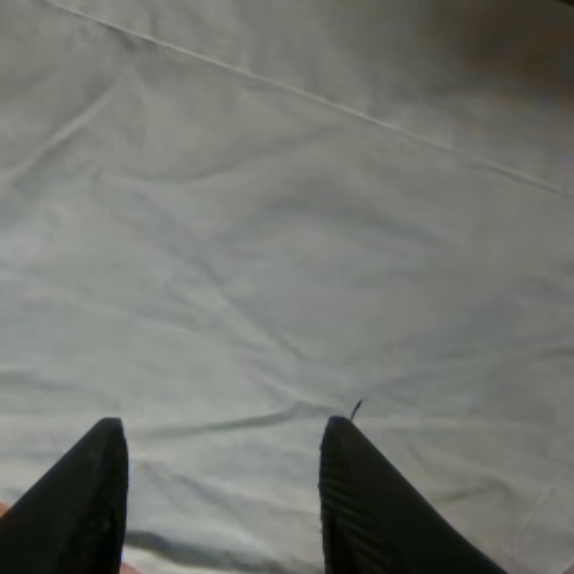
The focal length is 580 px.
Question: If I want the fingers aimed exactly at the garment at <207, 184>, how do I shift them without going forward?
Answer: You'd go 7 mm to the left and 3 mm up.

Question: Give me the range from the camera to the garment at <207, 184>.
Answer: Close to 220 mm.

